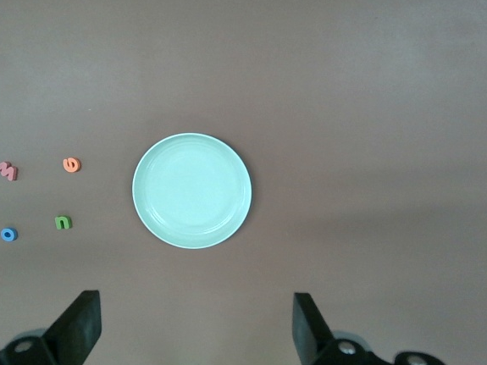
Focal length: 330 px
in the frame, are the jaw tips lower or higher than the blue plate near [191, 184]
lower
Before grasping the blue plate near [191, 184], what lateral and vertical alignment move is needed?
3.6 cm to the left, 0.8 cm up
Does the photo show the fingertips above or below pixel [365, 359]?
above
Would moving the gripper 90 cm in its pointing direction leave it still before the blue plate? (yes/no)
no
